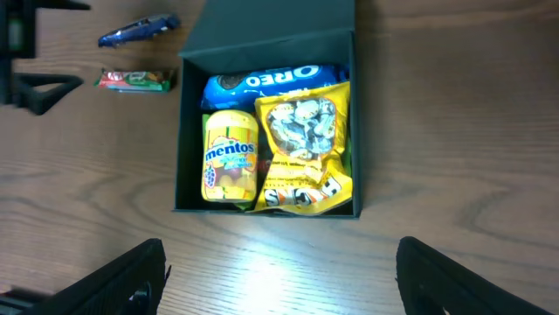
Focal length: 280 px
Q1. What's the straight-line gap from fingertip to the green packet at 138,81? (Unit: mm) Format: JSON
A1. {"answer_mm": 411}

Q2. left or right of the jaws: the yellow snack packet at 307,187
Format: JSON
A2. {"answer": "right"}

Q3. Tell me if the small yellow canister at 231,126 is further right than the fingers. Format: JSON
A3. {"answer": false}

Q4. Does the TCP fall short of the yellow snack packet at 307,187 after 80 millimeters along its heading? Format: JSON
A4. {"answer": true}

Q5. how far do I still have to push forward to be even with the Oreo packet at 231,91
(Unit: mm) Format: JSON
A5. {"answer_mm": 275}

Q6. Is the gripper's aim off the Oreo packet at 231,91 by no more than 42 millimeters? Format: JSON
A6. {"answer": false}

